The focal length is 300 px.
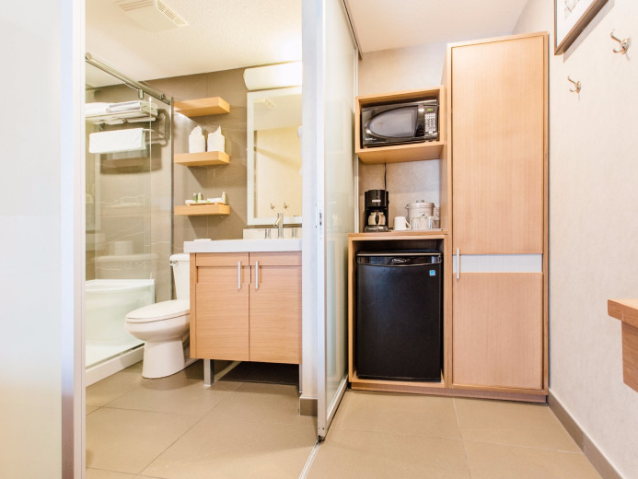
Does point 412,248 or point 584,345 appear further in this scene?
point 412,248

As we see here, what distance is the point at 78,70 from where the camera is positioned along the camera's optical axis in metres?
0.71

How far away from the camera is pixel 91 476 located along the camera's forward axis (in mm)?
1279

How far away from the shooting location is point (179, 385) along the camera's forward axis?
2.10 metres

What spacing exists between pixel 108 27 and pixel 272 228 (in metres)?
1.96

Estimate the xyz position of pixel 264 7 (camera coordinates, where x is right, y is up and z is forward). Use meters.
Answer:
(-0.38, 1.62, 2.13)

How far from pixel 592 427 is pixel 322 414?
1.17 metres

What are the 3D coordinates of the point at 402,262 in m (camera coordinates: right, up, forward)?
(0.54, -0.15, 1.92)

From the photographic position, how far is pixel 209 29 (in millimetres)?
2331

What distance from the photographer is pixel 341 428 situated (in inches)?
61.5

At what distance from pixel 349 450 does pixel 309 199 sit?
1.24 meters

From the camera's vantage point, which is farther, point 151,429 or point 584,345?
point 151,429

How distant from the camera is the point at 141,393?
2.00 m

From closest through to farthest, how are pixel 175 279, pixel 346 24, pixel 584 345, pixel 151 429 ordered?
pixel 584 345
pixel 151 429
pixel 346 24
pixel 175 279

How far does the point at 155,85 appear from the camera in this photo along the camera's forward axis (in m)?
3.06

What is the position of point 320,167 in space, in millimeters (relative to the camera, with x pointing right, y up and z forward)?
(12, 347, 1444)

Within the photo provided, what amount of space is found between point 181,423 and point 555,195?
2389 mm

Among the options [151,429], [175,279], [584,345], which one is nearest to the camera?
[584,345]

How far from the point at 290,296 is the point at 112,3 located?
2290mm

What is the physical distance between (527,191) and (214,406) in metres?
2.24

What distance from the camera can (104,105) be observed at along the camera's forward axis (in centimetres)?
275

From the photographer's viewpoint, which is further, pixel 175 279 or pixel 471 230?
pixel 175 279

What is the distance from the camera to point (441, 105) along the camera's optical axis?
6.45 feet
